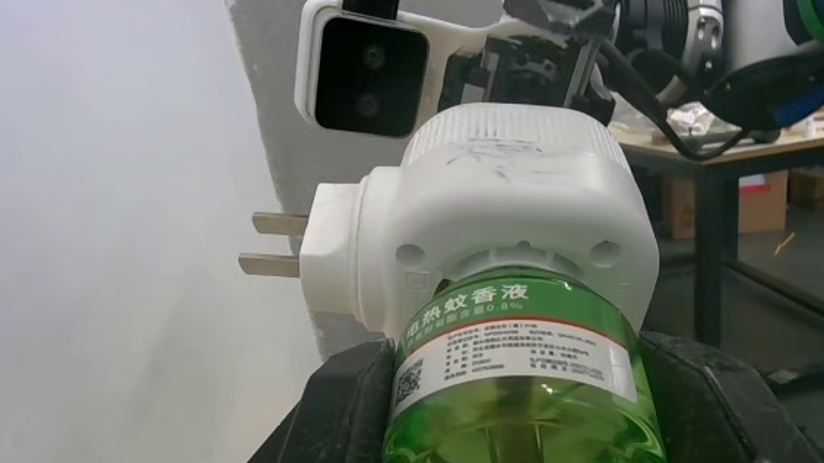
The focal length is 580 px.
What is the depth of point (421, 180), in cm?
10.3
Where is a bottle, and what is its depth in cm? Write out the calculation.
Pixel: (519, 398)
Opposite edges: (389, 407), (653, 407)
Apparent span = 653 - 389 = 264 px
True span ~ 3.6 cm
Depth = focal length * true span / apparent span = 580 * 3.6 / 264 = 7.9 cm
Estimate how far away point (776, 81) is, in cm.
30.5
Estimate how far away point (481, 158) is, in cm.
10.3
